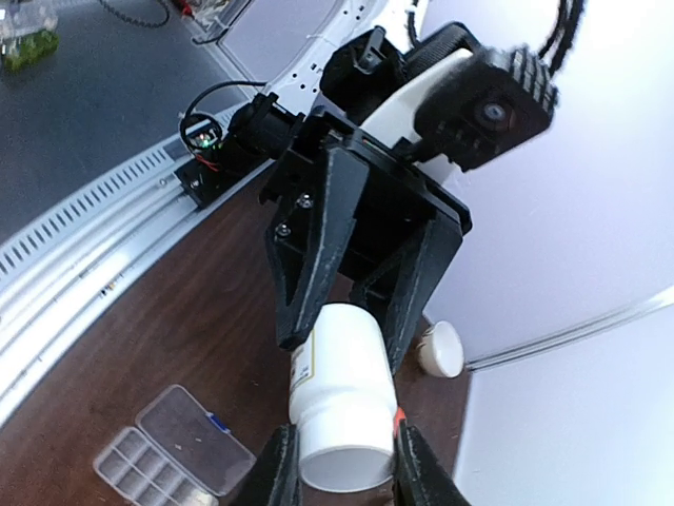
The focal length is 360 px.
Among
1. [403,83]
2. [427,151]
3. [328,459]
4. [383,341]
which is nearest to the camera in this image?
[328,459]

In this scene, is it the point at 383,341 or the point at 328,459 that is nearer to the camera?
the point at 328,459

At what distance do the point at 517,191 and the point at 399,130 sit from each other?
553mm

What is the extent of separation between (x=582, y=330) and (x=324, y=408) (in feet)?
2.88

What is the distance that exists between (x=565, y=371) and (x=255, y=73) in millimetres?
943

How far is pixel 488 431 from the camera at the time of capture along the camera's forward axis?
0.71 meters

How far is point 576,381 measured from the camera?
0.65m

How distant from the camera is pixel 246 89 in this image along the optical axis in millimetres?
634

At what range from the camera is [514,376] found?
78.6cm

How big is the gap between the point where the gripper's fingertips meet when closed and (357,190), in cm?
9.0

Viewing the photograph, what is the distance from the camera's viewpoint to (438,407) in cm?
68.8

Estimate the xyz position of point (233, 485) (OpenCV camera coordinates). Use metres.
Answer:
(-0.126, 0.272, 0.340)

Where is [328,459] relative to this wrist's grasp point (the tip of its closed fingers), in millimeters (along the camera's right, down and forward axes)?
(-5, -3, -14)

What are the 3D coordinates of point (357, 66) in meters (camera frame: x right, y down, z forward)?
(0.012, -0.137, 0.244)

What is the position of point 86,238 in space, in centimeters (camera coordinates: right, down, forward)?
(-28.5, -1.3, 33.0)

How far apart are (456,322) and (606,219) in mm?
437

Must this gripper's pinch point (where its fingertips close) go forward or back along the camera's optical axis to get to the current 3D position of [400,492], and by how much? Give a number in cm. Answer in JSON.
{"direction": "back", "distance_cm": 2.2}

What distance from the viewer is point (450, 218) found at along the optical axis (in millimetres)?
162

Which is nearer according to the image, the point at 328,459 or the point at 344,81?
the point at 328,459

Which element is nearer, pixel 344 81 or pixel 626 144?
pixel 344 81

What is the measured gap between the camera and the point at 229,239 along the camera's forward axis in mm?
484

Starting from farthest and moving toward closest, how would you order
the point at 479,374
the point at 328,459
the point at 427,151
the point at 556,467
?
1. the point at 479,374
2. the point at 556,467
3. the point at 427,151
4. the point at 328,459

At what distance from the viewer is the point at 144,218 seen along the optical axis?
1.298 ft

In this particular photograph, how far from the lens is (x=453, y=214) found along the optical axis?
16.6 centimetres

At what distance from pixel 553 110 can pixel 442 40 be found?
0.413 ft

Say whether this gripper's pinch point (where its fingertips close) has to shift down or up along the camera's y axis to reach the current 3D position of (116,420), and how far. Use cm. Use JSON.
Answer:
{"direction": "down", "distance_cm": 11.7}

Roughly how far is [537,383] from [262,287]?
67.3 centimetres
